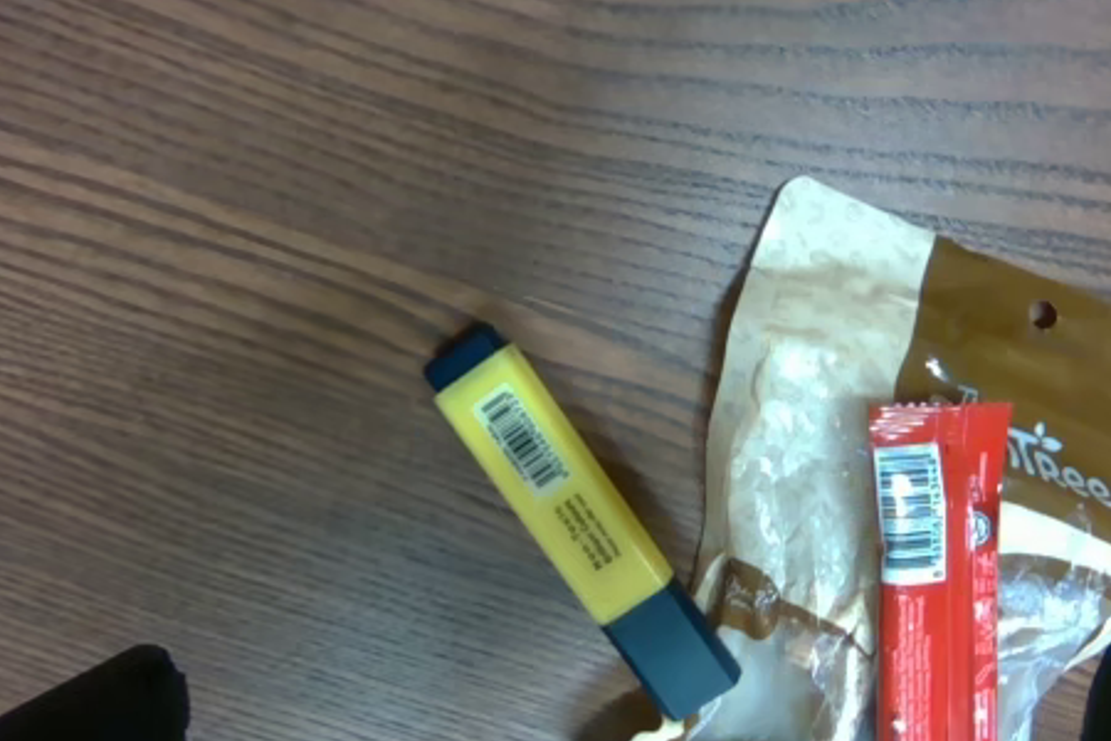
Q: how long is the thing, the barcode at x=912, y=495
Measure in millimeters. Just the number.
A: 32
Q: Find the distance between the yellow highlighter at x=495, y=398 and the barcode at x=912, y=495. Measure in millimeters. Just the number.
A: 104
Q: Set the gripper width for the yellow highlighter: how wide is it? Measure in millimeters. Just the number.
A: 24
